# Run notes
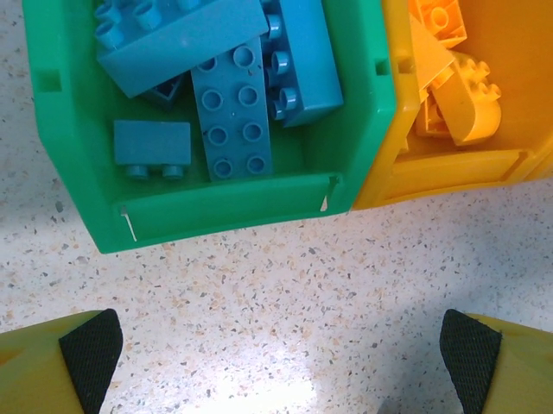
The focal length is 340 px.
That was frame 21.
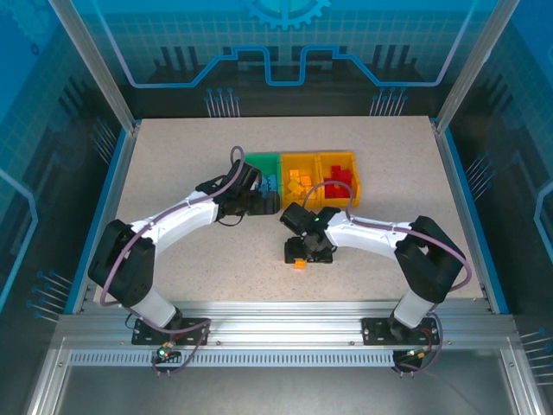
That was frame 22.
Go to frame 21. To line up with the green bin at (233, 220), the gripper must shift left.
